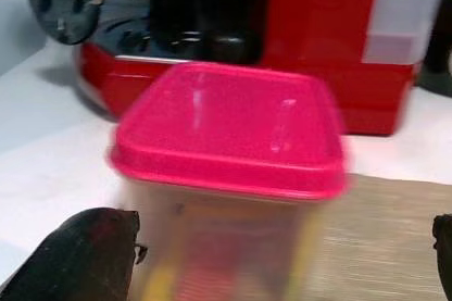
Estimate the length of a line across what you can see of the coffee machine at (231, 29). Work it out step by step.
Physical size ≈ 28.1 cm
Opposite edges: (46, 29), (429, 29)
Apparent size = 429 − 46 = 383 px
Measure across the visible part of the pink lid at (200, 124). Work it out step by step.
Physical size ≈ 7.1 cm
Opposite edges: (124, 116), (340, 141)
Apparent size = √((340 − 124)² + (141 − 116)²) = 217 px
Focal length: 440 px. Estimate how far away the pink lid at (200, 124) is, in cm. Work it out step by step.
Depth = focal length × physical size ÷ apparent size = 440 × 7.1 ÷ 217 = 14.4 cm
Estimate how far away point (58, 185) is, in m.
0.24
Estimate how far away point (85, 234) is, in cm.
7.7
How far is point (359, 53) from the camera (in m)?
0.31
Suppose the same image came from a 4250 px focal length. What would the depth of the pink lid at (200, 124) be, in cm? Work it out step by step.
Depth = focal length × physical size ÷ apparent size = 4250 × 7.1 ÷ 217 = 139.1 cm
